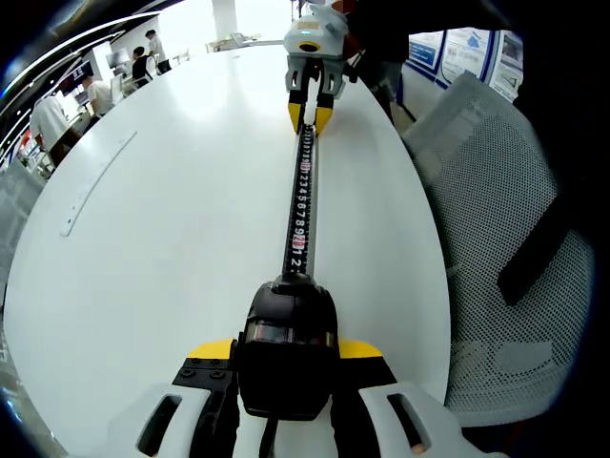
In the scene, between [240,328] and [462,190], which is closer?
[240,328]

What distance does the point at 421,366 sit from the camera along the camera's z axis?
13.3cm

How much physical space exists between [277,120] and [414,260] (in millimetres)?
299

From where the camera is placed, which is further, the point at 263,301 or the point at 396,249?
the point at 396,249

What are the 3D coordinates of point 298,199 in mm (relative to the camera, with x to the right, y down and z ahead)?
(5, -45, 213)

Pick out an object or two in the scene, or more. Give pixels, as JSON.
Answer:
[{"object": "small figures", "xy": [94, 91]}]

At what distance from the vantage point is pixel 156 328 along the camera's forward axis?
146mm

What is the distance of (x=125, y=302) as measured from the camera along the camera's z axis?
0.154m

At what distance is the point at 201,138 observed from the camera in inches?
11.09

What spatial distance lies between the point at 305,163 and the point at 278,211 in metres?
0.077

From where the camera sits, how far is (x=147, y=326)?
0.477 ft

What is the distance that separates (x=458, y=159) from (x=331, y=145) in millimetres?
203

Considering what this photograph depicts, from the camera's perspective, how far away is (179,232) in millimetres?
196

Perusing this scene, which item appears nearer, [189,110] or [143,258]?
[143,258]

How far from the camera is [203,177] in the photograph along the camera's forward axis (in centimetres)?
23.4

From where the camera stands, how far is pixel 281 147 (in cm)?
26.3

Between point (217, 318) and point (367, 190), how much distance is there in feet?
0.696

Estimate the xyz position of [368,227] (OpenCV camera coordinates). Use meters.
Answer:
(0.078, -0.015, 0.202)
